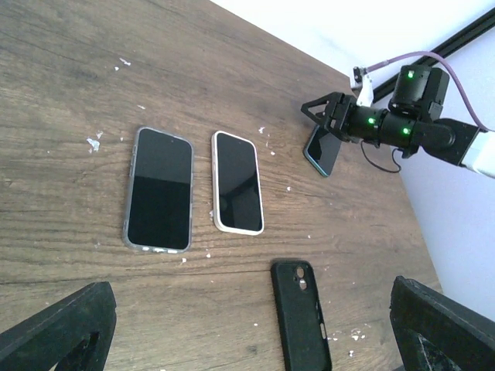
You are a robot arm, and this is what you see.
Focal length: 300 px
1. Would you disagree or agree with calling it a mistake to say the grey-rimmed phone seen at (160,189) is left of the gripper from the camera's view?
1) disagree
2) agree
1) disagree
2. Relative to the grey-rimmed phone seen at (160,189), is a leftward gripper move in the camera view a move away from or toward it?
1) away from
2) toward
2) toward
